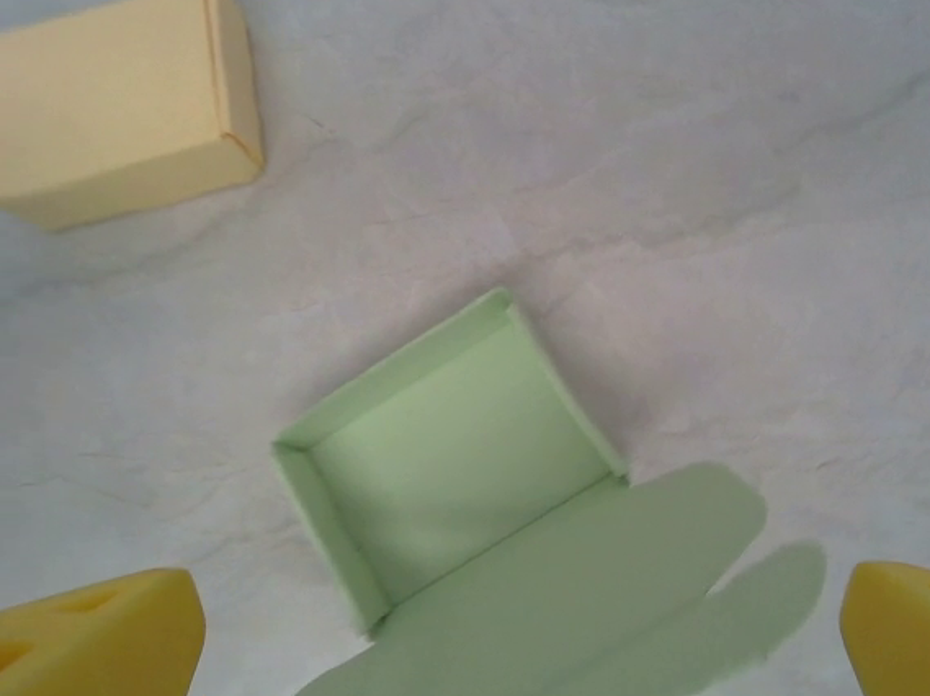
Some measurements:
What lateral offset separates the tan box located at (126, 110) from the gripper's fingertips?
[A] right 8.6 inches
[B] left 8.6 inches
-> B
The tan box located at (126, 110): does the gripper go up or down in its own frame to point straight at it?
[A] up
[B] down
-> A
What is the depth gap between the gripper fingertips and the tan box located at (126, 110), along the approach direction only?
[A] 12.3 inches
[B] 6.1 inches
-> A
